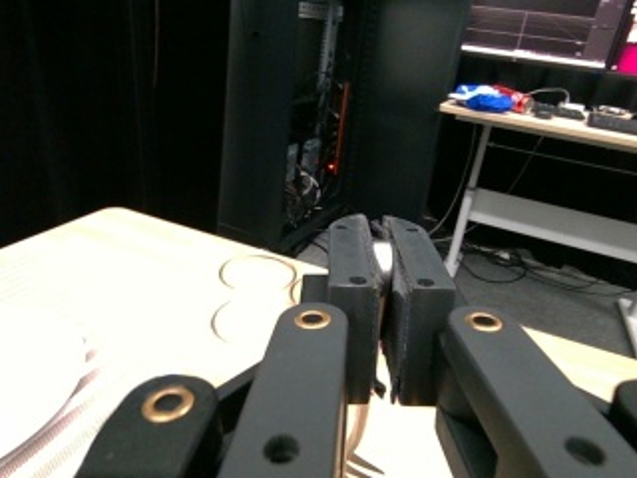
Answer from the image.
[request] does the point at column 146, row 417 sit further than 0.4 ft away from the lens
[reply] no
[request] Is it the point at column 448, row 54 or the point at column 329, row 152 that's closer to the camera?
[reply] the point at column 448, row 54
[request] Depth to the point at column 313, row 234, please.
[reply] about 6.5 ft
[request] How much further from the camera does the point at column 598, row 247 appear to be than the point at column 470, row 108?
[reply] about 1.1 ft
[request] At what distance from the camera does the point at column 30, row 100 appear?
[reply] about 4.3 ft
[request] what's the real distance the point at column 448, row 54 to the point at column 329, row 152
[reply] about 2.6 ft
